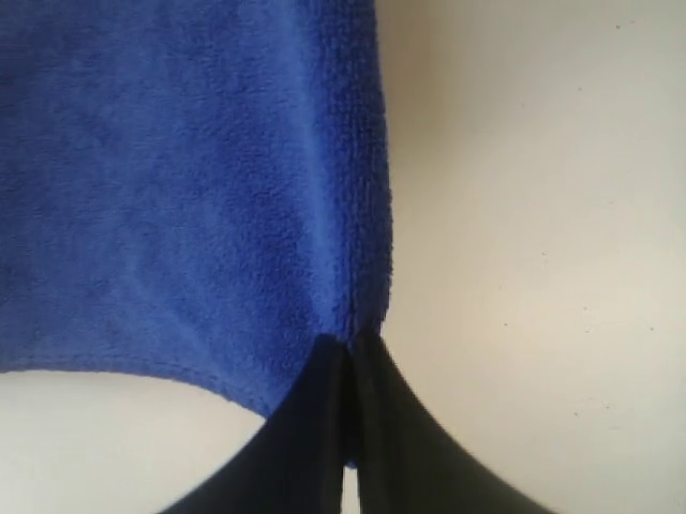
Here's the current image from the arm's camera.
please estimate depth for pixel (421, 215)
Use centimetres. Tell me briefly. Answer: Estimated at 18.1 centimetres.
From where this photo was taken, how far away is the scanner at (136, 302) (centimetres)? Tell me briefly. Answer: I can't see the scanner here.
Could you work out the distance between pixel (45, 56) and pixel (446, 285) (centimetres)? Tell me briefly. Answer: About 14.7 centimetres.
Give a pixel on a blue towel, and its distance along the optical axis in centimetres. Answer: (194, 161), 17.1 centimetres
